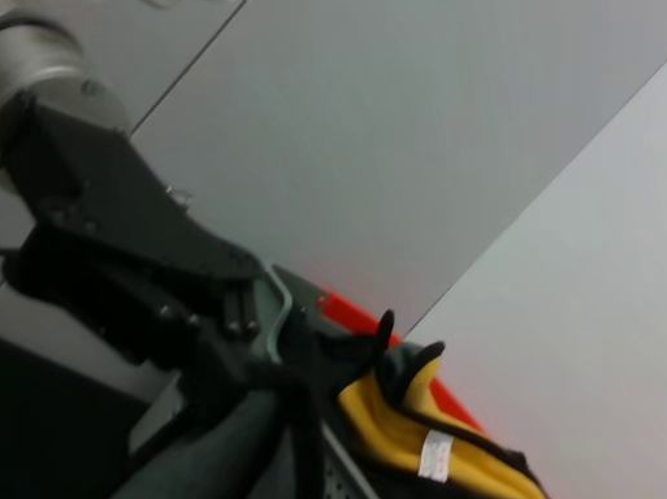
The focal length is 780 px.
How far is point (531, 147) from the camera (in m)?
0.798
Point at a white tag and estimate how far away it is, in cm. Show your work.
Position in the image: (434, 465)
Edges: (432, 479), (439, 431)
Apparent span = sqrt((439 - 432)^2 + (479 - 431)^2) = 49 px
Real span: about 3.2 cm
Distance from the camera = focal length * real span / apparent span = 780 * 3.2 / 49 = 50.9 cm
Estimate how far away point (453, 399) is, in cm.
75.9
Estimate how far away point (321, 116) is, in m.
0.674
